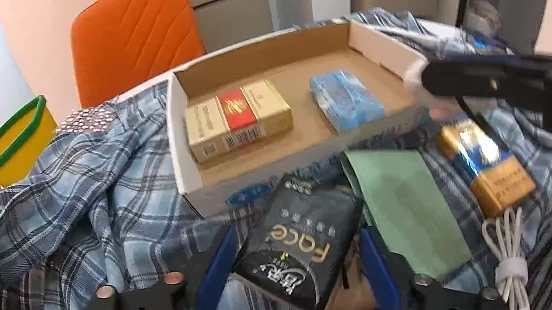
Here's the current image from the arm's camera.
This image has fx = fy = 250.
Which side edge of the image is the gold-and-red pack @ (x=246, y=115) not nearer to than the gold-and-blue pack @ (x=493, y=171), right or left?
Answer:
right
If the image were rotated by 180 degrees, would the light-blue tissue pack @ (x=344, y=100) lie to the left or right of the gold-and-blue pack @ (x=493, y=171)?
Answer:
right
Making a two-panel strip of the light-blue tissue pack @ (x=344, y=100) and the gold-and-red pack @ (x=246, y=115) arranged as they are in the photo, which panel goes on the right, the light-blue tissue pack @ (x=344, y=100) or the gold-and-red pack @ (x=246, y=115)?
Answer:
the light-blue tissue pack
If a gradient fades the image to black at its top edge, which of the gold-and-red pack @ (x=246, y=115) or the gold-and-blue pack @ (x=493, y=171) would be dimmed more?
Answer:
the gold-and-red pack
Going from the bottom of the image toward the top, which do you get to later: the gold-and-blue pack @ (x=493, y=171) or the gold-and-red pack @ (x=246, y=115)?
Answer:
the gold-and-red pack
